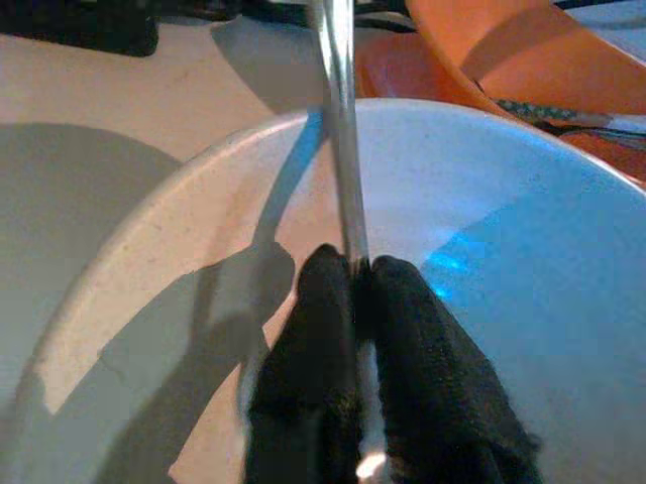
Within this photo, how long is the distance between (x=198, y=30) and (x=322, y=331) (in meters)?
0.238

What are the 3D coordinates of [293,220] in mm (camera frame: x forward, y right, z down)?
(113, -9, -6)

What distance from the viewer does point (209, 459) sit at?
10.2cm

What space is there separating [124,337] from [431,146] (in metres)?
0.089

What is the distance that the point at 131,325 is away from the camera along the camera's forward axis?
8.5 centimetres

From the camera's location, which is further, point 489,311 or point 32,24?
point 32,24

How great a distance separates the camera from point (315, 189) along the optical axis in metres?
0.111

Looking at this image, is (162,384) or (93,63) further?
(93,63)

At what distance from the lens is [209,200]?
94 mm

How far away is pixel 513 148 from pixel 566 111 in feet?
0.650

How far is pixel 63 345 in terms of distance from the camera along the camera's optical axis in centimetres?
7.0

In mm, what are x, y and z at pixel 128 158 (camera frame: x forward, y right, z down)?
(178, -88, -37)

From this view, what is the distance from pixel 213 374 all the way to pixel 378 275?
5.5cm

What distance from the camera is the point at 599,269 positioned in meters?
0.118

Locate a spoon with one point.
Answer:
(338, 121)

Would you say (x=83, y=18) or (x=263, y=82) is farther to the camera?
(x=263, y=82)

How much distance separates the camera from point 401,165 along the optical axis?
0.114 meters

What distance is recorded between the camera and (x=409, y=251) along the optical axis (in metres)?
0.130
